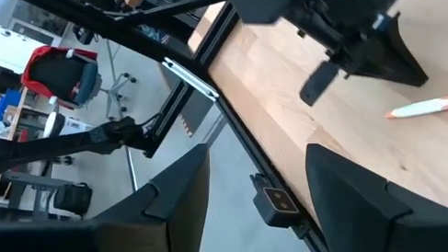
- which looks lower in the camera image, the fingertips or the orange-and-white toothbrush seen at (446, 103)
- the fingertips
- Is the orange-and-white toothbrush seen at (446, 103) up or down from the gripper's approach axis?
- down
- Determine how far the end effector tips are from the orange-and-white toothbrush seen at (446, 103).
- about 29.7 cm
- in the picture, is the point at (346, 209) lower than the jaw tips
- yes
